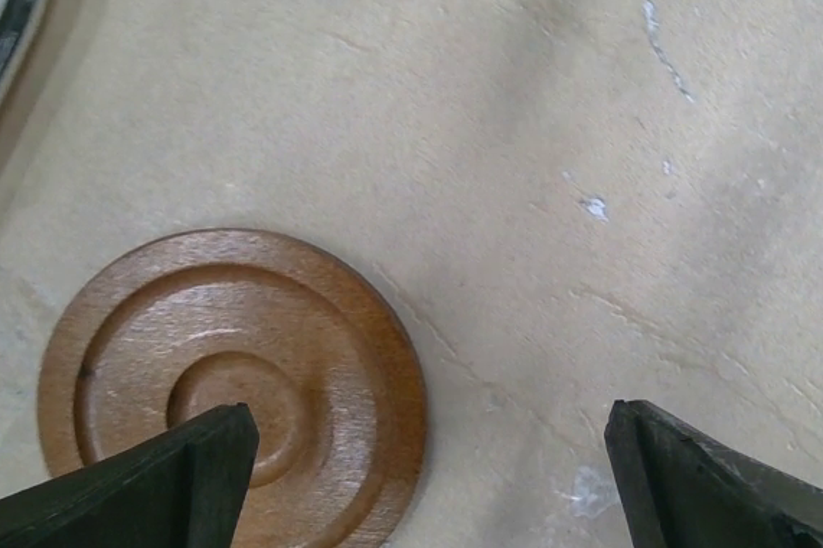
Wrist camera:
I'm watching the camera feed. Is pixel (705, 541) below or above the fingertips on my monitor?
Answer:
below
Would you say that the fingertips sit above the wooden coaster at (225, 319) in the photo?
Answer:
no
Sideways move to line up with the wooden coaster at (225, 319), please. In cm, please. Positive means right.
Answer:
-6.0
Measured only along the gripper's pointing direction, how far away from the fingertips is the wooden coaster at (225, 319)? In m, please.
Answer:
0.035
